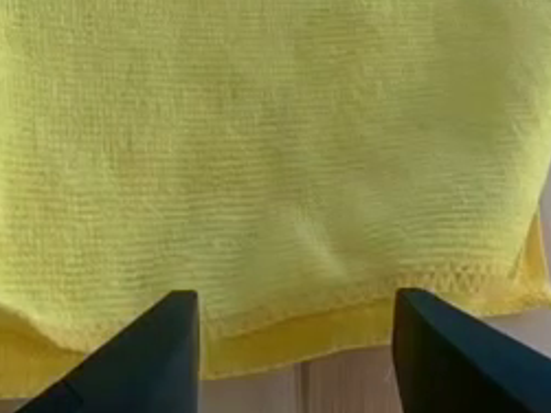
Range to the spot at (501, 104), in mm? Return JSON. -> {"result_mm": 203}
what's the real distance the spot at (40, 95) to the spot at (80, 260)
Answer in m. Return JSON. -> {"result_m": 0.042}
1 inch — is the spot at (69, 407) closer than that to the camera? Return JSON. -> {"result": false}
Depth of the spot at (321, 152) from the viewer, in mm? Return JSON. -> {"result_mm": 190}
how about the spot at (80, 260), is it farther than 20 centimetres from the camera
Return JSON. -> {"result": false}
